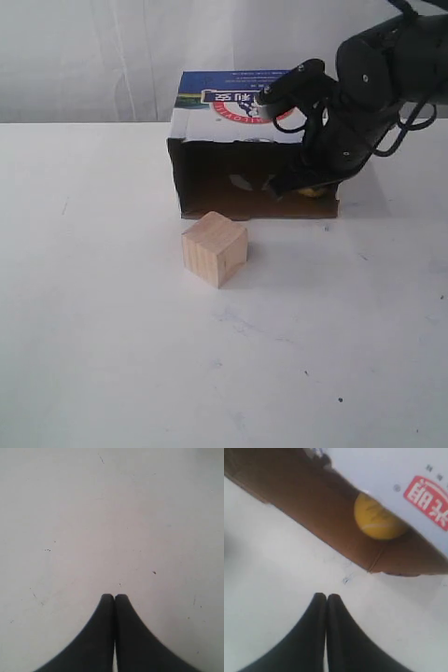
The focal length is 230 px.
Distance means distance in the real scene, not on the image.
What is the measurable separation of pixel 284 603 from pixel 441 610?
17.7cm

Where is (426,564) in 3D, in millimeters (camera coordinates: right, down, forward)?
(55, 2, 144)

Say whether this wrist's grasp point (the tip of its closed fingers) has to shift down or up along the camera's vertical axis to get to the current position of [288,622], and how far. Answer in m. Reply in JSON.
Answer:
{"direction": "down", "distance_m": 0.033}

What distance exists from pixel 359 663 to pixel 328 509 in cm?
18.8

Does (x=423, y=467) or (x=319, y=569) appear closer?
(x=423, y=467)

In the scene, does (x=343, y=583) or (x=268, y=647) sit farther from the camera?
(x=343, y=583)

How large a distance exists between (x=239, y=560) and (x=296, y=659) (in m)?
0.169

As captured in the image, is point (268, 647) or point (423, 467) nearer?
point (423, 467)

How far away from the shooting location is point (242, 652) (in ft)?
0.692

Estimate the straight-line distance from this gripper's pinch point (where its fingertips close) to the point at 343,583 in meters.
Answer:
0.119

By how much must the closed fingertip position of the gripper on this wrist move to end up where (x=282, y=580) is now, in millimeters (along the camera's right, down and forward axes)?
(-46, -7, 101)

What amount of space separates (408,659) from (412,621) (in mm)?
40

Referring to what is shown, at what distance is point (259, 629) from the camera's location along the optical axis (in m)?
0.215

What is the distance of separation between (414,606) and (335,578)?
96 millimetres

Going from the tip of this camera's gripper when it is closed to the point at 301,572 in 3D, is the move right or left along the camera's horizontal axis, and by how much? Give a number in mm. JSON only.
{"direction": "left", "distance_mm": 29}

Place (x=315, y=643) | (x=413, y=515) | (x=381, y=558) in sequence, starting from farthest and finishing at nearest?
(x=381, y=558)
(x=413, y=515)
(x=315, y=643)

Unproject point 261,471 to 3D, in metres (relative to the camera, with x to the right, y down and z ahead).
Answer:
(-0.071, -0.085, 0.216)

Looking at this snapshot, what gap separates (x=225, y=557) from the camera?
0.208 metres

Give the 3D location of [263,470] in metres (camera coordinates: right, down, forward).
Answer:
(-0.070, -0.086, 0.216)

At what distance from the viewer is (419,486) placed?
11.5cm

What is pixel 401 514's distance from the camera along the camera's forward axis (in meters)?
0.111

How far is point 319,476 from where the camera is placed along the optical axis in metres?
0.233

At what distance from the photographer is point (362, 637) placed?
0.080m

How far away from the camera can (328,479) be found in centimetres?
23.6

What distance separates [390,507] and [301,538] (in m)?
0.133

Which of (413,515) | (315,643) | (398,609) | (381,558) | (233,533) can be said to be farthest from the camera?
(398,609)

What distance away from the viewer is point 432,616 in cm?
26.8
